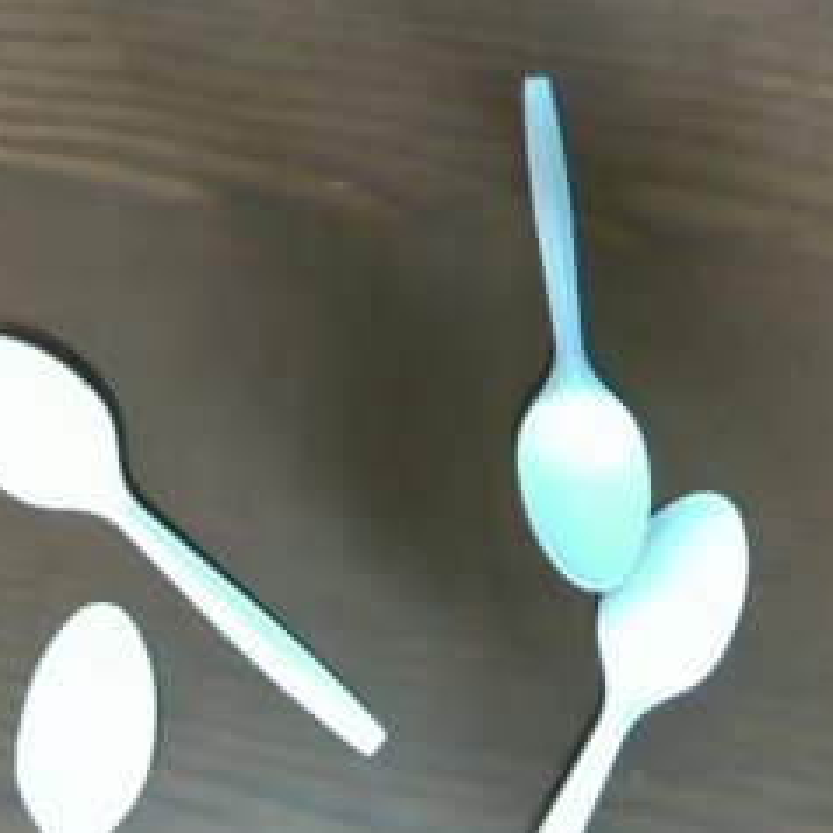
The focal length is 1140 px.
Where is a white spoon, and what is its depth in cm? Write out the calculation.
Pixel: (89, 705)
Endpoints: (18, 772), (138, 796)
Apparent span = sqrt((138 - 18)^2 + (796 - 772)^2) = 122 px
Real span: about 3.4 cm
Depth = focal length * real span / apparent span = 1140 * 3.4 / 122 = 31.8 cm
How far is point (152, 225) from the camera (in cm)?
36.1
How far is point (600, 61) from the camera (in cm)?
37.8
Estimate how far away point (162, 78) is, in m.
0.38
